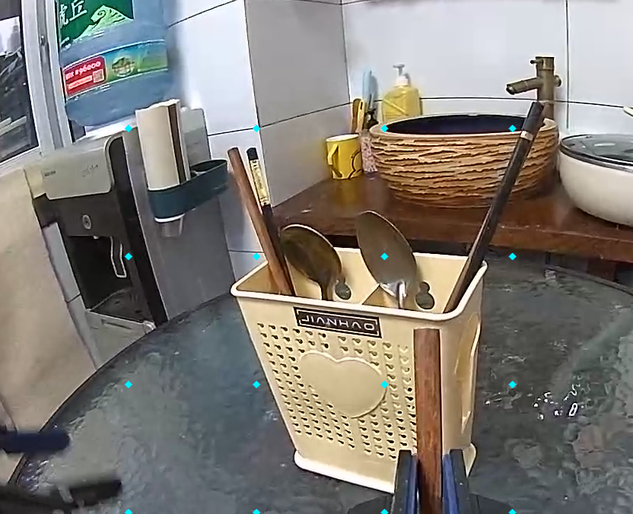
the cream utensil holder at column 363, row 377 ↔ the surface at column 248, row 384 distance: 9.0in
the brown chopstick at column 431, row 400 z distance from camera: 4.3in
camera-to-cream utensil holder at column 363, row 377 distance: 10.2in
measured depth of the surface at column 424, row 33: 44.0in
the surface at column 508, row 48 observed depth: 40.1in
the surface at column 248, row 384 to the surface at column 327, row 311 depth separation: 8.2in
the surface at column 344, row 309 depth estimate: 9.6in
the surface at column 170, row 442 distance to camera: 15.7in
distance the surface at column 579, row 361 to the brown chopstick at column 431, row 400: 14.1in
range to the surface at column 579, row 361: 15.2in
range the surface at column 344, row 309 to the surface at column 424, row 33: 43.3in
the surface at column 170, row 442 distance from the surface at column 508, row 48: 43.5in
